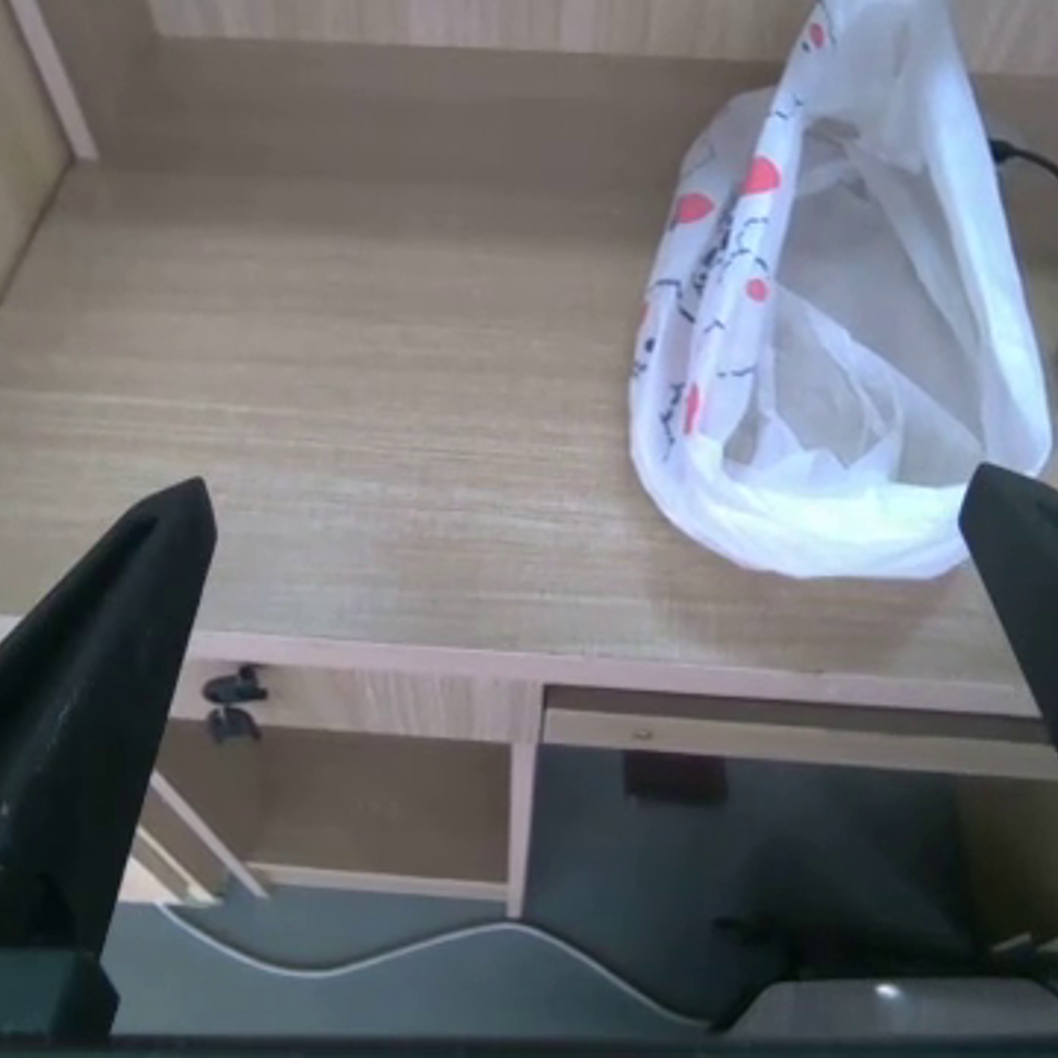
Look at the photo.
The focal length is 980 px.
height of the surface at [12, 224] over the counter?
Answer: 1.6 centimeters.
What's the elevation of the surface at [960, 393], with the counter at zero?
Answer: 1.9 centimeters.
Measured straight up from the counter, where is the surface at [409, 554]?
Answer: 0.0 centimeters.
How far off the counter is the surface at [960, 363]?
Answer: 1.9 centimeters.
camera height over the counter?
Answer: 38.5 centimeters.
